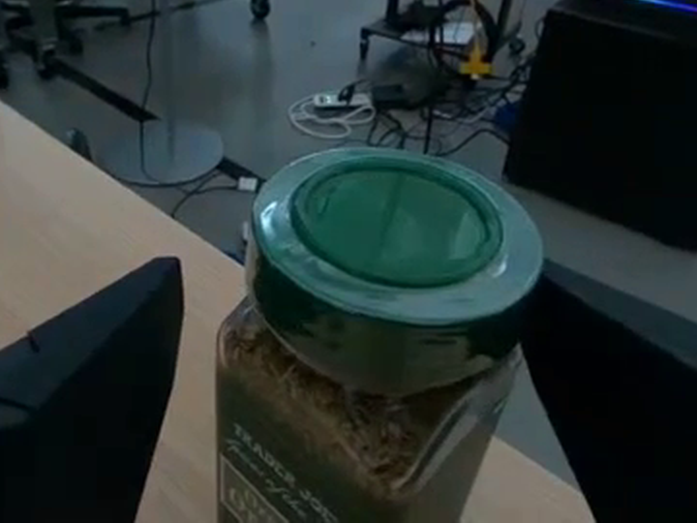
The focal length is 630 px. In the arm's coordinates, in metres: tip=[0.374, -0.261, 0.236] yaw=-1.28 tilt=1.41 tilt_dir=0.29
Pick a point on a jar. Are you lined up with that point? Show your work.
Jar: pixel (380, 332)
Going straight down, the gripper lands at: (349, 284)
Gap right in the picture ≈ 0.000 m
Gap up in the picture ≈ -0.026 m
Picture right, in the arm's axes = (cos(yaw), sin(yaw)) = (cos(-1.28), sin(-1.28)) = (0.287, -0.958)
Picture up, in the arm's axes = (-sin(yaw), cos(yaw)) = (0.958, 0.287)
Move = gap right * picture right + gap up * picture up = 0.000 * (0.287, -0.958) + (-0.026) * (0.958, 0.287) = (-0.025, -0.007) m
Goal = tip + move = (0.374, -0.261) + (-0.025, -0.007) = (0.349, -0.268) m
Distance to move = sqrt((-0.025)^2 + (-0.007)^2) = 0.026 m
Lined up (within 0.02 m)? 0.026 >= 0.02, so no
